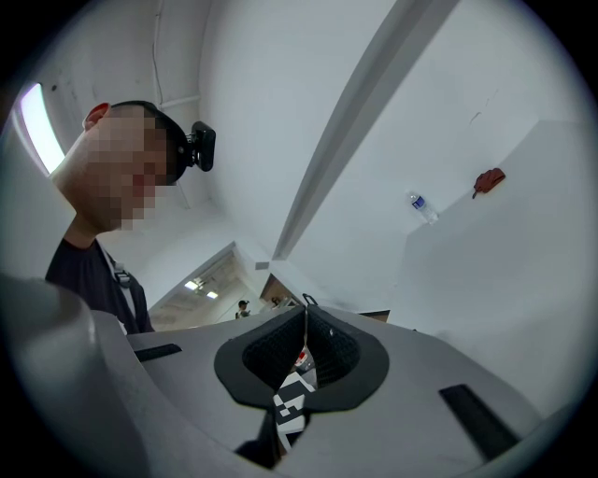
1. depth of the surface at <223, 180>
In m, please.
1.297
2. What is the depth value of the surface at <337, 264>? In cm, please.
122.1
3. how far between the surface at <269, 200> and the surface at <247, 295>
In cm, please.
459.2
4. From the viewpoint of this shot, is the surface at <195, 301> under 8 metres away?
Yes.
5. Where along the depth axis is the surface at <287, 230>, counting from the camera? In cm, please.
126.3
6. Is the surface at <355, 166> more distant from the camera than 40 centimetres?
Yes.
